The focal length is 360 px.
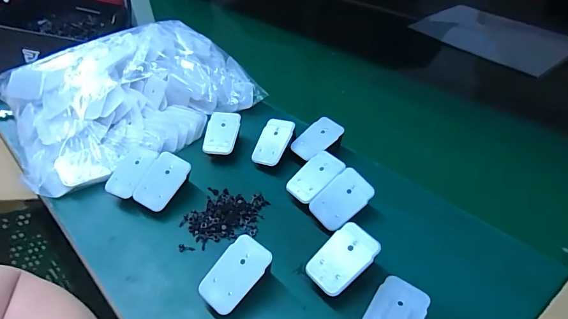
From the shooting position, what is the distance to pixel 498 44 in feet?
2.757

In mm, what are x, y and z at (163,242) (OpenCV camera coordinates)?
(-137, 95, 407)

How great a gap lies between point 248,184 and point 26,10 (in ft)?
2.120

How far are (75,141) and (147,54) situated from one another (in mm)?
175

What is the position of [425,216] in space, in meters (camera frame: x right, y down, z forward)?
(0.167, 0.068, 0.424)

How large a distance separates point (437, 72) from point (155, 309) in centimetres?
80.6

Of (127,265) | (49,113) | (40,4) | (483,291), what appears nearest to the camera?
(483,291)

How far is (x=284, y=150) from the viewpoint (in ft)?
1.598

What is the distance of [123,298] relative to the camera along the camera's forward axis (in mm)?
356

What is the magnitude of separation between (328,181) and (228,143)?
159 mm

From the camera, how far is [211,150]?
49.3cm

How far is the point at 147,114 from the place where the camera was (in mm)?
538

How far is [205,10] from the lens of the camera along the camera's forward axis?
41.27 inches

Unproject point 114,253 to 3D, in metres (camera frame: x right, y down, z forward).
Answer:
(-0.191, 0.106, 0.402)

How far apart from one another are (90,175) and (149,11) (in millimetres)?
440

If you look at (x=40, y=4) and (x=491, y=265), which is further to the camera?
(x=40, y=4)

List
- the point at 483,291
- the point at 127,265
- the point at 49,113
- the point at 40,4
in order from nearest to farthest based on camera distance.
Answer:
the point at 483,291 < the point at 127,265 < the point at 49,113 < the point at 40,4

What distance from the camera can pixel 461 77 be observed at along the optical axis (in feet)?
2.781

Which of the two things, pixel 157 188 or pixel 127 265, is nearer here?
pixel 127 265

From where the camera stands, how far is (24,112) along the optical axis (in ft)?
1.653

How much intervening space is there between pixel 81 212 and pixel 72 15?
0.523 meters

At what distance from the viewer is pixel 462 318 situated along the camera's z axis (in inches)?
12.96

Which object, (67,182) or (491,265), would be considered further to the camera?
(67,182)
